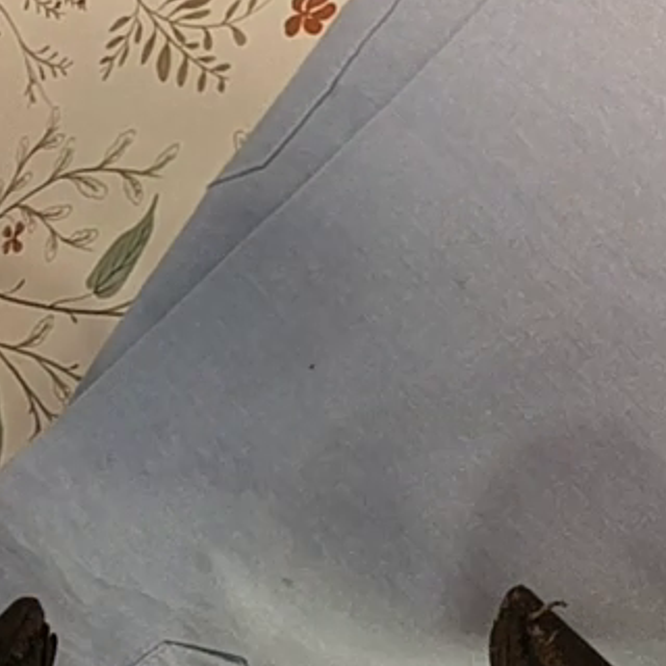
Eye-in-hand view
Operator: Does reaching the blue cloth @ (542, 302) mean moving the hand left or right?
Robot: right
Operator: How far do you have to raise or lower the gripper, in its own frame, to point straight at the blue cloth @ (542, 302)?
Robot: up 2.1cm
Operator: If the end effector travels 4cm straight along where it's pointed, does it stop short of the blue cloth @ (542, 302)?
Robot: yes
